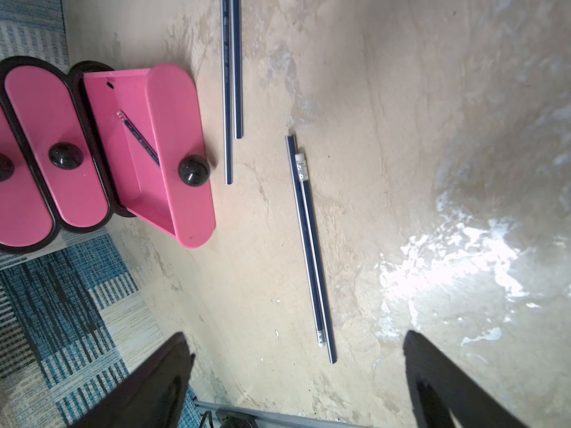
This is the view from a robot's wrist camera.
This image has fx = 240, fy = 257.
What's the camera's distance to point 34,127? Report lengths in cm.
28.8 cm.
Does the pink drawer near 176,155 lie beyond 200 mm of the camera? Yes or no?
Yes.
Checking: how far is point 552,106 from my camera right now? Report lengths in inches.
3.7 in.
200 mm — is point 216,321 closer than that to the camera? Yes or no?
No.
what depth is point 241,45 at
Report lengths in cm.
19.2 cm.
